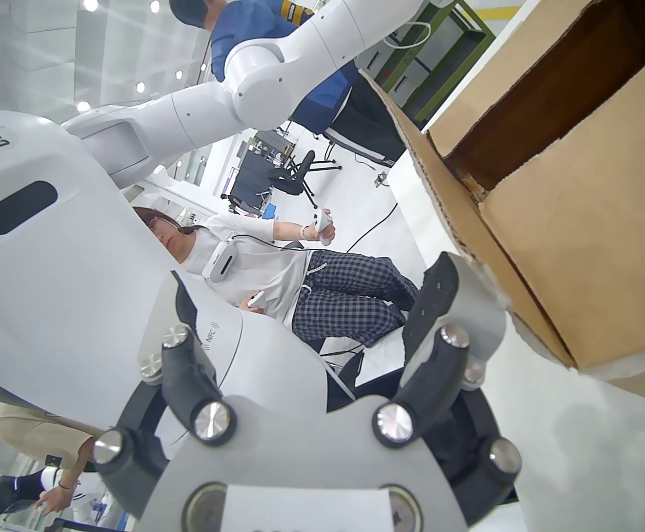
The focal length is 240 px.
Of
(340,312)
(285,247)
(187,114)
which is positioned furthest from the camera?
(285,247)

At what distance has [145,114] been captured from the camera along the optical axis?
1.031 ft

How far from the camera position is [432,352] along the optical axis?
0.233 ft

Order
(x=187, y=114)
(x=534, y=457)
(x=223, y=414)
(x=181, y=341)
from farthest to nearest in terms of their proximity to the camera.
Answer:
(x=187, y=114)
(x=534, y=457)
(x=181, y=341)
(x=223, y=414)

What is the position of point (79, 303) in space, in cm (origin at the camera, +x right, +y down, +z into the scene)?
(-22.3, 4.6, 21.6)

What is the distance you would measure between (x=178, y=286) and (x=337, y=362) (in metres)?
0.955

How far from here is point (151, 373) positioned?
0.077 meters

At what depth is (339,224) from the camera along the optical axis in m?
2.132

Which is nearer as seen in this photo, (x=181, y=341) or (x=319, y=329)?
(x=181, y=341)

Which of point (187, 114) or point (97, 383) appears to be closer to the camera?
point (97, 383)

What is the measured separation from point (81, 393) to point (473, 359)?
329 millimetres

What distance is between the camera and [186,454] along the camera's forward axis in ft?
0.166

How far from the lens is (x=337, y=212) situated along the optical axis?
231.5 centimetres

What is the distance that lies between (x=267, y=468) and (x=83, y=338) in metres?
0.270

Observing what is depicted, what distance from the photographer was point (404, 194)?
567 millimetres

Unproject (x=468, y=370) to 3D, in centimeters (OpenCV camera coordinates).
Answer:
(5.1, 3.8, 7.6)

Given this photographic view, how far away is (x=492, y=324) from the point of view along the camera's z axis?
0.075m

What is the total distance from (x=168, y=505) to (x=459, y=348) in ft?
0.262

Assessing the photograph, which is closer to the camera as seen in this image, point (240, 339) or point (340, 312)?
point (240, 339)

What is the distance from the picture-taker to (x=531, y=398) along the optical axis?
22.8 centimetres

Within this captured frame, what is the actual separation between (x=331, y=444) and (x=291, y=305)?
0.875 meters

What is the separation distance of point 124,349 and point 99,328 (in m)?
0.032

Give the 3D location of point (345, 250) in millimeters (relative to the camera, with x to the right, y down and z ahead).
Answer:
(233, -34, 1839)
